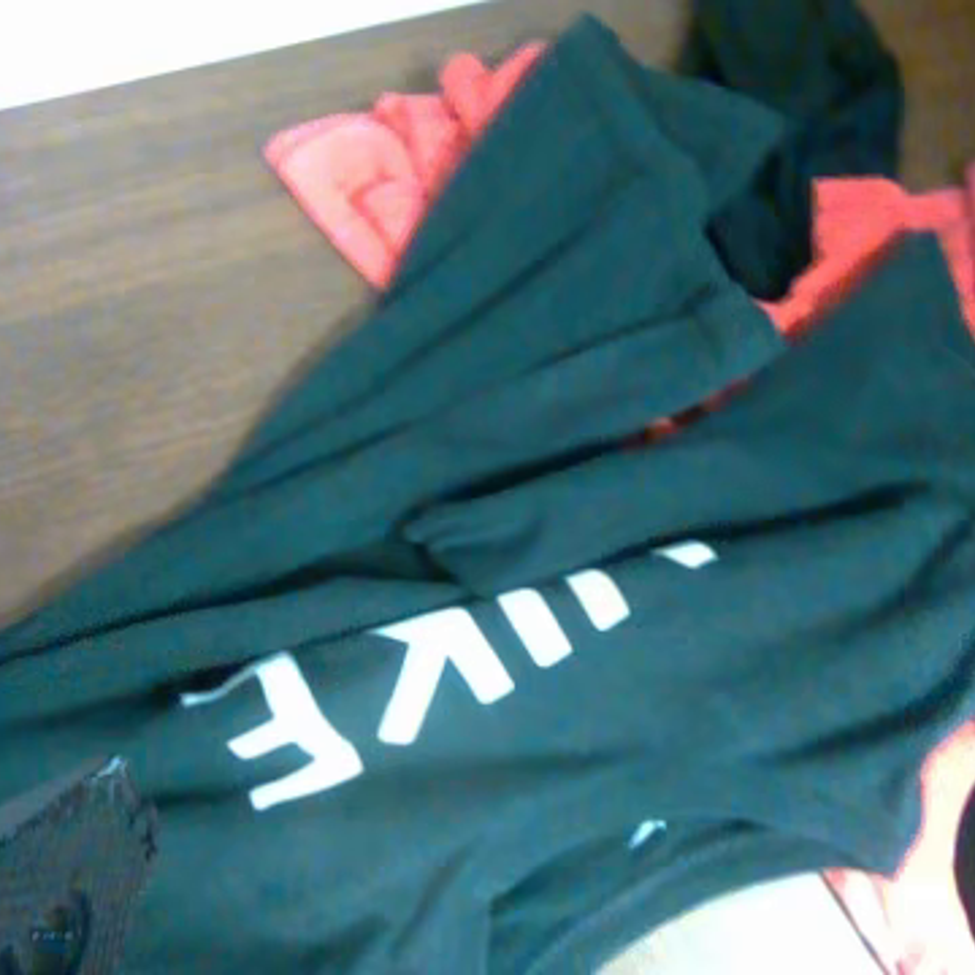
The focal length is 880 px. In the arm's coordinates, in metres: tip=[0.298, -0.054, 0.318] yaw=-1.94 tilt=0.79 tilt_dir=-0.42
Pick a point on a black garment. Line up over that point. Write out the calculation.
Black garment: at (429, 821)
Where the gripper would land: (515, 811)
Error right in the image ≈ -0.036 m
Error up in the image ≈ -0.006 m
Image right, in the arm's axes = (cos(yaw), sin(yaw)) = (cos(-1.94), sin(-1.94)) = (-0.361, -0.933)
Image up, in the arm's axes = (-sin(yaw), cos(yaw)) = (0.933, -0.361)
Move = error right × image right + error up × image up = -0.036 × (-0.361, -0.933) + (-0.006) × (0.933, -0.361) = (0.007, 0.036) m
Target = tip + move = (0.298, -0.054) + (0.007, 0.036) = (0.305, -0.018) m
Length of the move = √(0.007² + 0.036²) = 0.037 m
Already lined up (within 0.02 m)? 0.037 ≥ 0.02, so no
